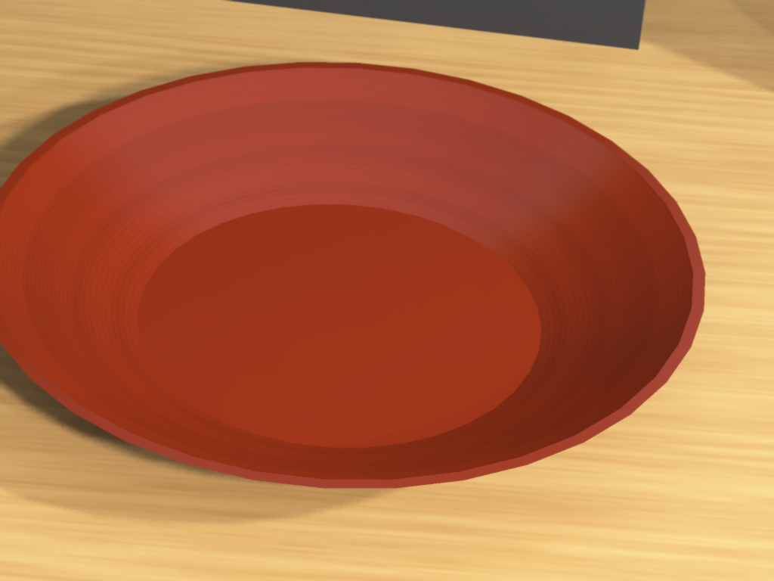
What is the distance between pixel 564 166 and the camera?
686mm

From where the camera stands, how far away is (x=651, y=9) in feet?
2.595

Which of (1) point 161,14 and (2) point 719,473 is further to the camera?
(1) point 161,14

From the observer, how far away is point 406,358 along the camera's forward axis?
640 mm

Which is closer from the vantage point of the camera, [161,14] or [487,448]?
[487,448]

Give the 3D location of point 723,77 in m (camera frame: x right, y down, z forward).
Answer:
(0.097, -0.062, 0.761)

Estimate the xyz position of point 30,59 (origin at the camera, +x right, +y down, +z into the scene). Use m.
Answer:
(-0.102, -0.066, 0.751)

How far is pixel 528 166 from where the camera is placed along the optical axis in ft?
2.264

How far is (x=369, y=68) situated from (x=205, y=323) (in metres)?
0.100

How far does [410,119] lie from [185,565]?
169mm

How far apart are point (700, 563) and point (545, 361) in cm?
7.3

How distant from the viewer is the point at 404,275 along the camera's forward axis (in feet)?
2.191

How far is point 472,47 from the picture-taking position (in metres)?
0.768

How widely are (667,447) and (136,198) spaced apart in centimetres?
15.4

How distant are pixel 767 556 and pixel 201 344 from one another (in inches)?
5.78

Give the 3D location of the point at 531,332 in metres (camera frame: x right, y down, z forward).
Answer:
(0.036, 0.010, 0.651)

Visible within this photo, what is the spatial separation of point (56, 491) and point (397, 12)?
23.1 centimetres

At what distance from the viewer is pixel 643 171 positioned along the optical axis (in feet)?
2.215

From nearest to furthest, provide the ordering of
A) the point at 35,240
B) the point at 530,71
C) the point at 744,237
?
the point at 35,240, the point at 744,237, the point at 530,71

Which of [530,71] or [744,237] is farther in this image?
[530,71]

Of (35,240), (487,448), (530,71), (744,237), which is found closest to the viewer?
(487,448)

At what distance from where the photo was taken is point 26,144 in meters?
0.715

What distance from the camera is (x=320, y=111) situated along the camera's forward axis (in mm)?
704
